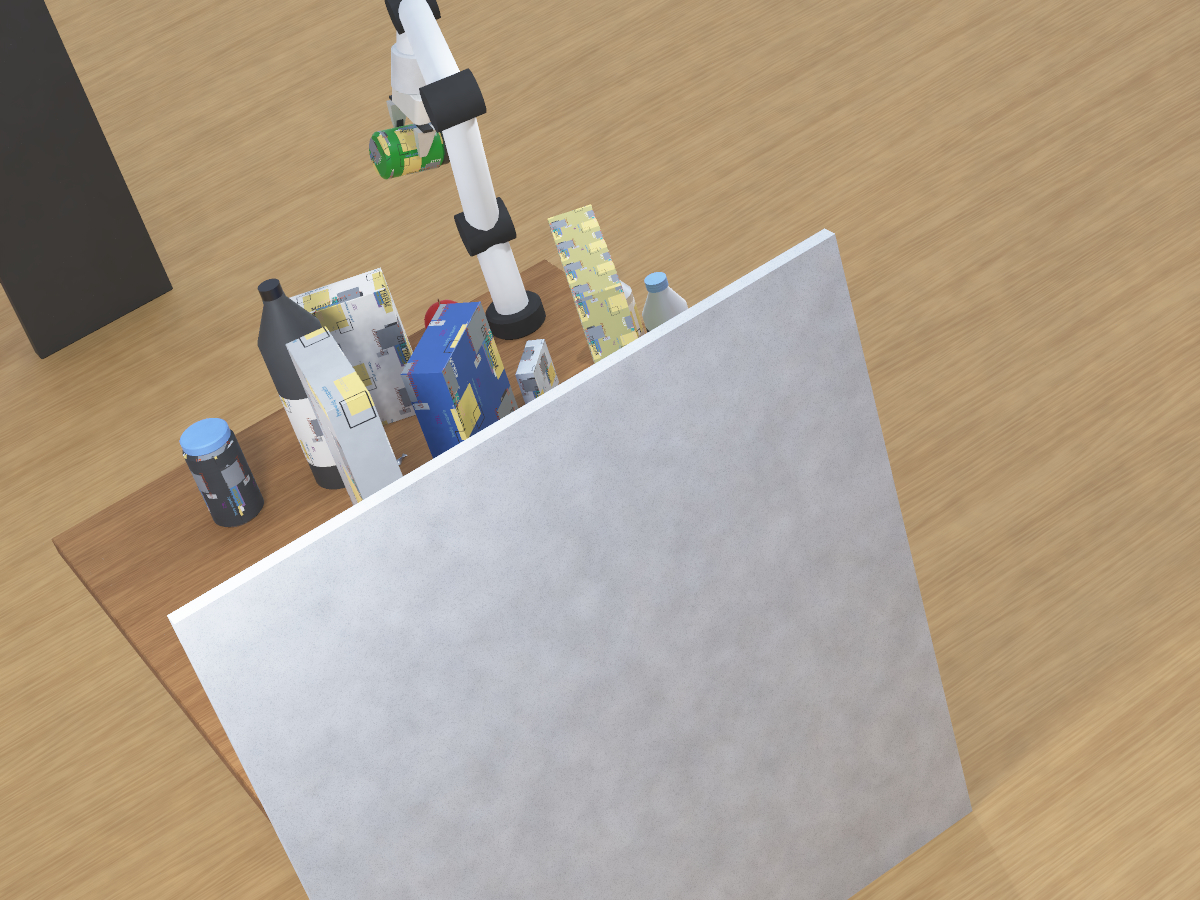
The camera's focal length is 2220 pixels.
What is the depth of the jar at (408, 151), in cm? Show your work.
Real size ≈ 7.6 cm
Opposite edges: (402, 126), (413, 172)
Size in pixels = √((413 − 402)² + (172 − 126)²) = 47 px
Depth = focal length × real size / size in pixels = 2220 × 7.6 / 47 = 359.0 cm
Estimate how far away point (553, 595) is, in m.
2.546
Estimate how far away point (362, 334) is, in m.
3.063
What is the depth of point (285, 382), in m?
2.952
